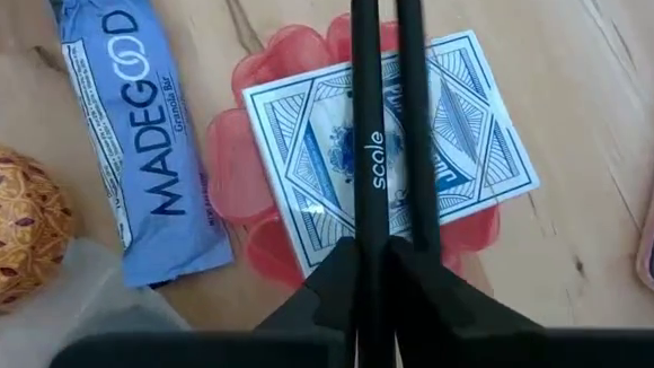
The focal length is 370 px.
[request] In the actual world, the yellow-orange patterned ball at x=11, y=226 is how far from the surface at x=3, y=138 in m? Digits only.
[reply] 0.063
[request] In the actual world, the surface at x=86, y=200 is how far from the surface at x=191, y=154 in m? Digits only.
[reply] 0.048
[request] In the actual world, the surface at x=359, y=77 is how far from the surface at x=553, y=241 in m? Digits only.
[reply] 0.130
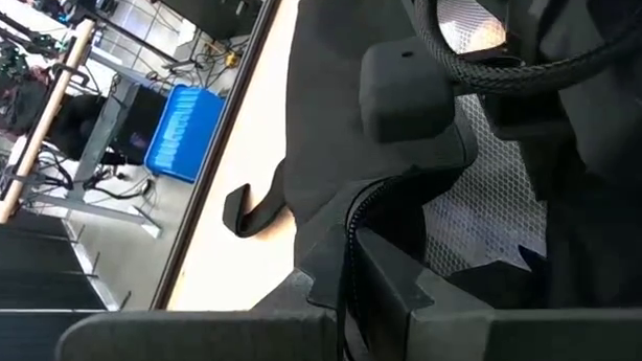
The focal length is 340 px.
[request] In the actual world, the surface at x=192, y=35 is how far from the surface at x=596, y=110 in m? Digits only.
[reply] 3.369
[request] In the actual world, the surface at x=521, y=210 is how far from the surface at x=117, y=257 in m? Digits only.
[reply] 3.406
[request] In the actual world, the surface at x=116, y=75 is how far from the surface at x=611, y=8 in m? Digits only.
[reply] 2.862
